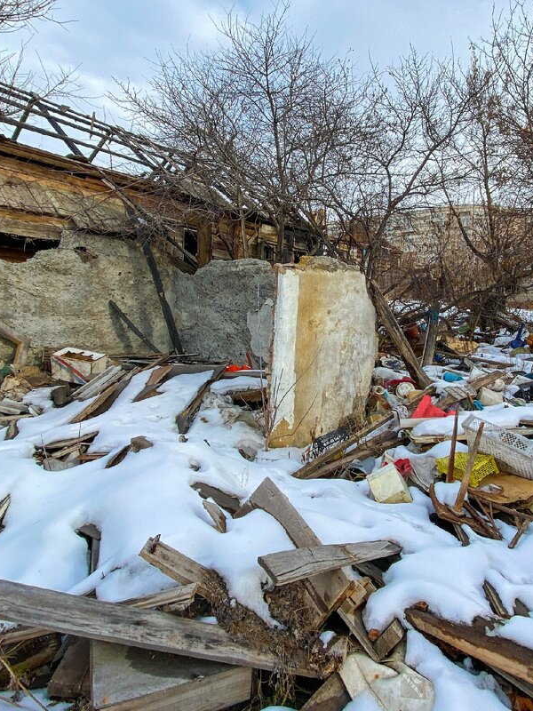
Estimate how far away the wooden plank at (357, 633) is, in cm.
227.0
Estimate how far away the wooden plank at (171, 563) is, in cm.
233.8
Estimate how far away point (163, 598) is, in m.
2.22
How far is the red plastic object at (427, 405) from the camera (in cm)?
494.5
